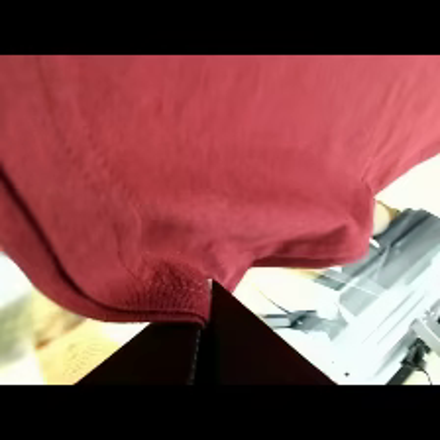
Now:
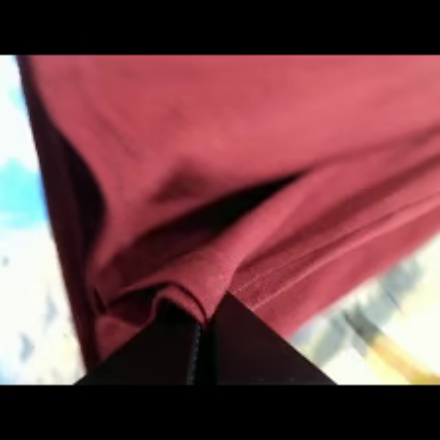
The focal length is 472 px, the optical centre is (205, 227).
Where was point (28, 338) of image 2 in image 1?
out of view
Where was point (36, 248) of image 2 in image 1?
out of view
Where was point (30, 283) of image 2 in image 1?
out of view
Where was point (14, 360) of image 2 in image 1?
out of view
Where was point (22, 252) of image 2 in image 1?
out of view
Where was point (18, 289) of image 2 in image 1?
out of view
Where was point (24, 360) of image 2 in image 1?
out of view
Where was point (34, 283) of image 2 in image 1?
out of view
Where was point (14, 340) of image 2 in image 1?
out of view
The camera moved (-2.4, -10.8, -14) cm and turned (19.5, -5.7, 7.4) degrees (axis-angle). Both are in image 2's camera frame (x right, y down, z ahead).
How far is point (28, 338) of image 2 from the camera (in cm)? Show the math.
Match in image 1: out of view, so can't triangulate
Depth by eye ≈ 21.3 cm
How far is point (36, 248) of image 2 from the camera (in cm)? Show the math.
Match in image 1: out of view, so can't triangulate
Depth by eye ≈ 20.6 cm
